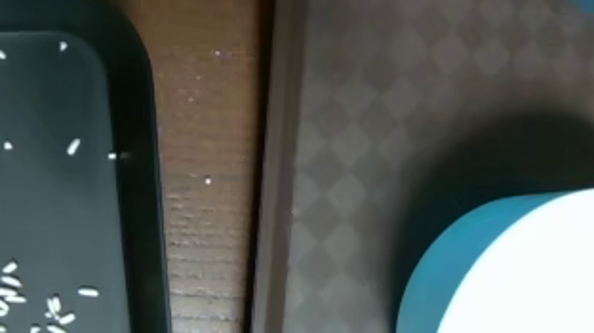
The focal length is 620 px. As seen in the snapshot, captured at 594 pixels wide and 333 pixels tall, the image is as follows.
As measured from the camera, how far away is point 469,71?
227 millimetres

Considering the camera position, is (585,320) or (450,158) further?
(585,320)

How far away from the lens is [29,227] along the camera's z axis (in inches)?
7.38

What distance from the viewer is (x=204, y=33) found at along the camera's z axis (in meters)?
0.199

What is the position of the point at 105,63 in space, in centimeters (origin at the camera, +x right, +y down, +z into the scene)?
(-5.8, -3.1, 18.7)

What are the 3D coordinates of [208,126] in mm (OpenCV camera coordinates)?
(-29, -13, 203)

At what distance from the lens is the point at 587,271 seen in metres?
0.243

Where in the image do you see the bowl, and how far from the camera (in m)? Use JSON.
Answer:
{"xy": [579, 309], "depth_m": 0.249}

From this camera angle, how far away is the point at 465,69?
227 millimetres

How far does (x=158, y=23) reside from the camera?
194 millimetres

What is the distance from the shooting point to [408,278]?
23.2 cm

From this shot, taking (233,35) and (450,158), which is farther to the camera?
(450,158)

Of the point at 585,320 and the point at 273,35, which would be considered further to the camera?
the point at 585,320

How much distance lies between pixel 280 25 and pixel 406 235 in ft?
0.290

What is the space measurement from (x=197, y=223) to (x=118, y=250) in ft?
0.087

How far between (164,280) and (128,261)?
0.021 metres

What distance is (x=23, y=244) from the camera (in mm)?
187
